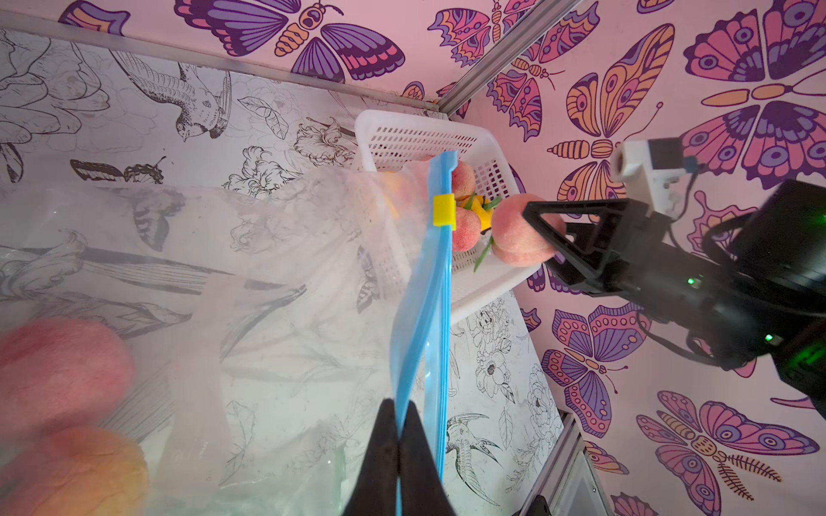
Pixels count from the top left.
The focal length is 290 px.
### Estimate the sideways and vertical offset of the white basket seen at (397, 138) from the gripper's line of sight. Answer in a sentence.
Move 3 millimetres left and 37 millimetres up to align with the white basket.

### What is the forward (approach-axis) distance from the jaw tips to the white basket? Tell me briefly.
The white basket: 380 millimetres.

